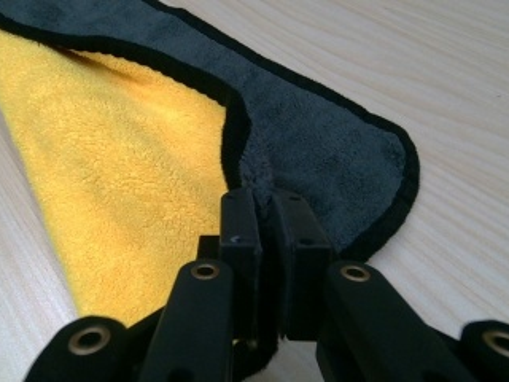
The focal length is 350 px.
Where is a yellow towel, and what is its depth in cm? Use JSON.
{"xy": [116, 129], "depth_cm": 17.8}
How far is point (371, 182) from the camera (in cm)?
16.8
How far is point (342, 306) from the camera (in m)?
0.060
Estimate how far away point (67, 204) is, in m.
0.156
